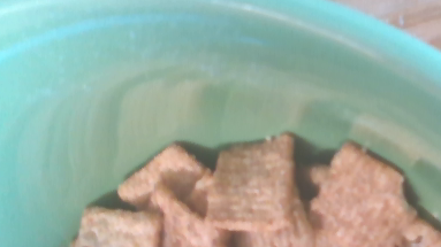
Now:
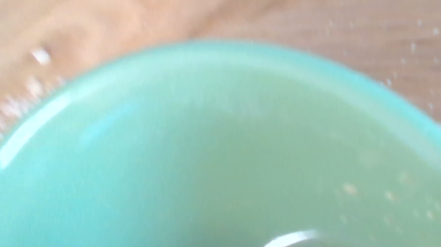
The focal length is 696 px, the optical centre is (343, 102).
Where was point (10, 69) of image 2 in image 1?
out of view
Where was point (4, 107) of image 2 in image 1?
out of view
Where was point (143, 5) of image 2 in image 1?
out of view
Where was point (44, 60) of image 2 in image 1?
out of view
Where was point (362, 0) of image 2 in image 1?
out of view
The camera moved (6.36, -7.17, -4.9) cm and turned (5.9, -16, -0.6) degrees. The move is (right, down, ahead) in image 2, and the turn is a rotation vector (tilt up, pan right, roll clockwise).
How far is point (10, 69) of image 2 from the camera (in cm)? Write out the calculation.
Same point in image 1: out of view, so can't triangulate
Depth ≈ 27.1 cm
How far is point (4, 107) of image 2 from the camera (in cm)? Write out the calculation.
Same point in image 1: out of view, so can't triangulate
Depth ≈ 26.9 cm
